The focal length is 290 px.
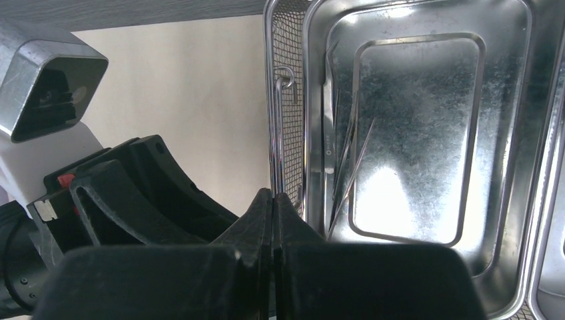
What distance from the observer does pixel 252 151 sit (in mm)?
312

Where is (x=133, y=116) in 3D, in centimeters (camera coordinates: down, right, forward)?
(-6.2, -19.0, 37.3)

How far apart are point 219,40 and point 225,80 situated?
41mm

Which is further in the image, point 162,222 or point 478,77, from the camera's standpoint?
point 478,77

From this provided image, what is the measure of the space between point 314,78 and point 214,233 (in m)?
0.155

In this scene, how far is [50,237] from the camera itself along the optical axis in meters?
0.116

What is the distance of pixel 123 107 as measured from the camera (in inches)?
14.88

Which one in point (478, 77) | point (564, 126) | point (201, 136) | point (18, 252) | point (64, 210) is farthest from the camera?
point (201, 136)

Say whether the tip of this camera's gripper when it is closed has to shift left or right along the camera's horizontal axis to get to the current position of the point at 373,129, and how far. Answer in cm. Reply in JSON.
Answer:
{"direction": "right", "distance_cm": 8.6}

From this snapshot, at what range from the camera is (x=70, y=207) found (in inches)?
4.69

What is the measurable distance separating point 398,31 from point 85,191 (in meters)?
0.239

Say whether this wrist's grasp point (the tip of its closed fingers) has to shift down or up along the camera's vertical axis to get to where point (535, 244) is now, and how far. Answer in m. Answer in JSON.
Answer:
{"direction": "down", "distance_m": 0.034}

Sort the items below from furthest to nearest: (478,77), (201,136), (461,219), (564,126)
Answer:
(201,136) > (461,219) > (478,77) > (564,126)

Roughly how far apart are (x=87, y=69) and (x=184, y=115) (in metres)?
0.212

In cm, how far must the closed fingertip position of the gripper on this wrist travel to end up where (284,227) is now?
5.6

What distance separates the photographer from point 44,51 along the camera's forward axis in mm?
107

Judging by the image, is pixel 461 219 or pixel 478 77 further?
pixel 461 219

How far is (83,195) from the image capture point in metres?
0.114

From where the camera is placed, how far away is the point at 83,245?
12.3 cm

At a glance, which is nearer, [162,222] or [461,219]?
[162,222]

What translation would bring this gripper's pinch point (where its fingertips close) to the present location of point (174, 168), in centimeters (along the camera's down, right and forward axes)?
(-1.5, -5.8, 1.9)

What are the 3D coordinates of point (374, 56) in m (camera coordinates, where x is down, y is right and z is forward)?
(-0.090, 0.081, 0.242)

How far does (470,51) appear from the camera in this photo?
21.5 cm

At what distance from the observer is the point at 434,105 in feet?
0.759

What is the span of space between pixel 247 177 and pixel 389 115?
0.523 feet

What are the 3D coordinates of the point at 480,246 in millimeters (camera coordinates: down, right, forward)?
(69, 167, 237)

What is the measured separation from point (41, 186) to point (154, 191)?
4.9cm
